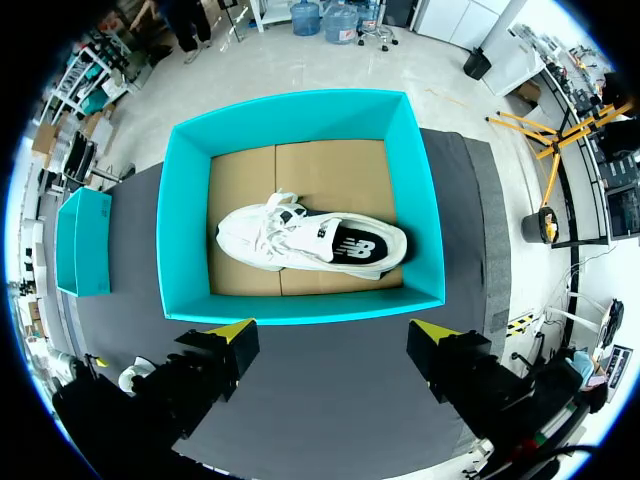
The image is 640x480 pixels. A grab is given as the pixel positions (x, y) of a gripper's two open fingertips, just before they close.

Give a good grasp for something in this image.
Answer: [[311, 209], [318, 275]]

